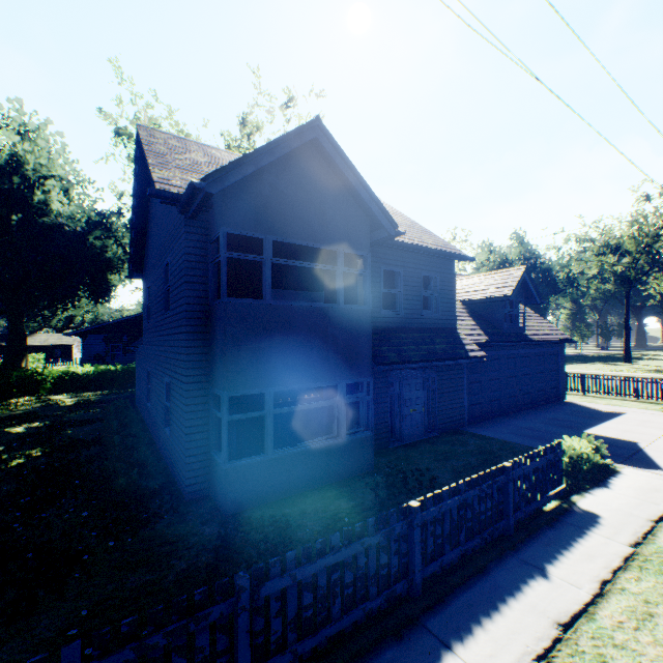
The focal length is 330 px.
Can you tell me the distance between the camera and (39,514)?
7094 millimetres

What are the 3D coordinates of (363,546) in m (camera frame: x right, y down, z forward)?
(0.40, 2.70, 4.16)

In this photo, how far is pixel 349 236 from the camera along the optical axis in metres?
8.98

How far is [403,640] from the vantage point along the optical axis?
12.8 feet

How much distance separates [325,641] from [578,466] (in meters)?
7.55

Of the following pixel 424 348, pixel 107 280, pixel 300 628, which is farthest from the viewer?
pixel 107 280

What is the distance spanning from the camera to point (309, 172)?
27.3 feet

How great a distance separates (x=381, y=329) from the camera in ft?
36.1

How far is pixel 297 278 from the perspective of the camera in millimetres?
16484

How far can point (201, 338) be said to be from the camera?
309 inches

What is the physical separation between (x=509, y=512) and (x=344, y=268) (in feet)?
21.0

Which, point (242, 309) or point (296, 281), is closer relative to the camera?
point (242, 309)

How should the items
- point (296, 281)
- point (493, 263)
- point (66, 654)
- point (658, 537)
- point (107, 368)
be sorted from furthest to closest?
point (493, 263)
point (107, 368)
point (296, 281)
point (658, 537)
point (66, 654)

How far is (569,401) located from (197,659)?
21096 millimetres

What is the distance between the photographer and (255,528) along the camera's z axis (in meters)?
6.36

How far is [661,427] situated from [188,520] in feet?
55.9

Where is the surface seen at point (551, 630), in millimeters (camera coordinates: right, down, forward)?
(2654, 3603, 3996)

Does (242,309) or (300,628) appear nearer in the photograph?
(300,628)

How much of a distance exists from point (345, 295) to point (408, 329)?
345 centimetres

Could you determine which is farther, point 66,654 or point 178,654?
point 178,654

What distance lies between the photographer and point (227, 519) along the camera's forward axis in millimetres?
6777

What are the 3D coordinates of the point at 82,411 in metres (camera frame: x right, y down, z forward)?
(-13.33, 4.30, 17.73)

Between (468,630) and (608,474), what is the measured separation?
695 cm
